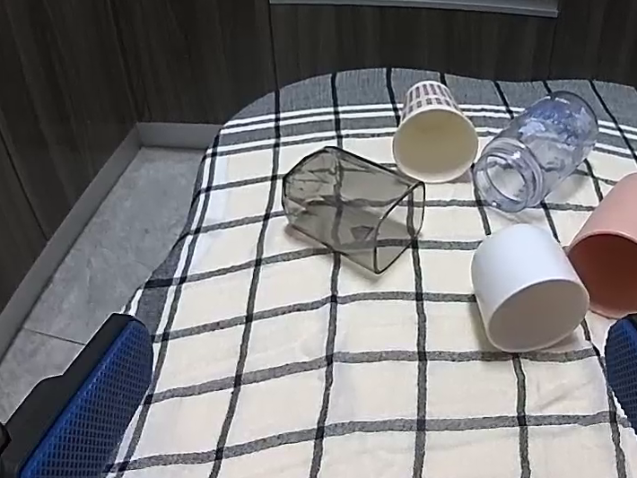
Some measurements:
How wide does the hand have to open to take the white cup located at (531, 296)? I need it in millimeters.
65 mm.
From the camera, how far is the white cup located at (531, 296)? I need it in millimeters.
318 mm.
